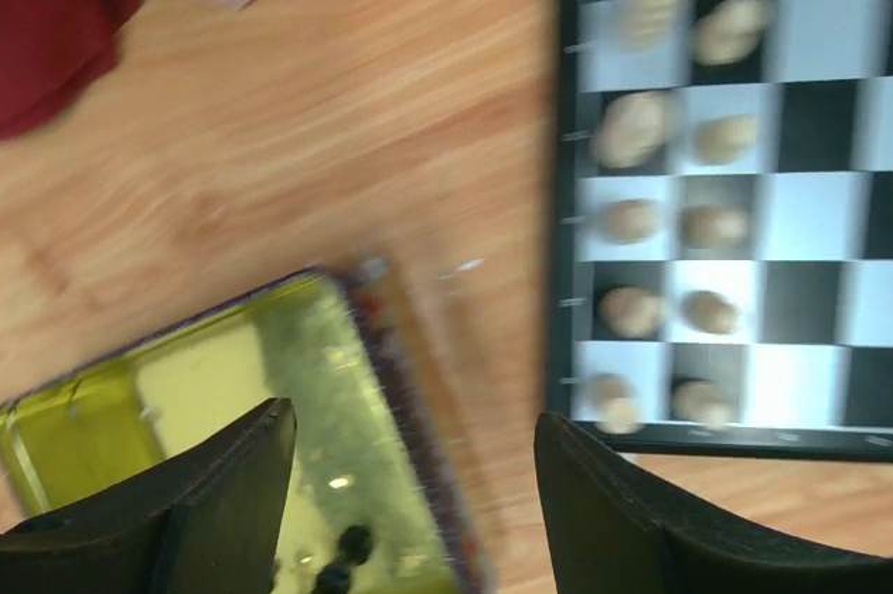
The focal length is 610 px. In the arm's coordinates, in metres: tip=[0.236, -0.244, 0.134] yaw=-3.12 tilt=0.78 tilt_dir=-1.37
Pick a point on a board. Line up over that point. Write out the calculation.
Board: at (856, 368)
Spot straight below the gripper: (464, 358)
Offset right in the picture ≈ 0.148 m
Offset up in the picture ≈ 0.005 m
Picture right, in the arm's axes = (cos(yaw), sin(yaw)) = (cos(-3.12), sin(-3.12)) = (-1.000, -0.022)
Picture up, in the arm's axes = (-sin(yaw), cos(yaw)) = (0.022, -1.000)
Move = offset right × picture right + offset up × picture up = 0.148 × (-1.000, -0.022) + 0.005 × (0.022, -1.000) = (-0.148, -0.008) m
Target = tip + move = (0.236, -0.244) + (-0.148, -0.008) = (0.088, -0.252) m
Length of the move = √((-0.148)² + (-0.008)²) = 0.148 m
Lined up before moving (within 0.02 m)? 0.148 ≥ 0.02, so no
